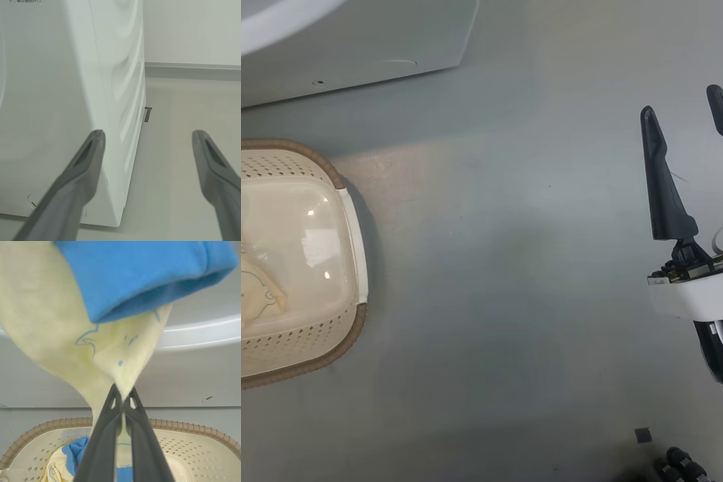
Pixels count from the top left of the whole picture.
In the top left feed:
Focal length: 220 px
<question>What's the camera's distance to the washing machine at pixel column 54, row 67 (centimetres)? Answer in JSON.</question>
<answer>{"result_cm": 19.5}</answer>
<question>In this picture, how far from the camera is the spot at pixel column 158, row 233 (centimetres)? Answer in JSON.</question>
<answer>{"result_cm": 36.0}</answer>
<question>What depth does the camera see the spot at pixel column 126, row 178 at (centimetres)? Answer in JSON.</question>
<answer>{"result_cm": 41.0}</answer>
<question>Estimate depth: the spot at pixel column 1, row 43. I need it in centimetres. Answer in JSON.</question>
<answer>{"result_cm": 19.7}</answer>
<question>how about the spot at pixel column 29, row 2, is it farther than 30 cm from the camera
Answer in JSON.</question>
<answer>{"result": false}</answer>
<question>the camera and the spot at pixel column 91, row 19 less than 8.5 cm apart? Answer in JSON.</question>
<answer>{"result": false}</answer>
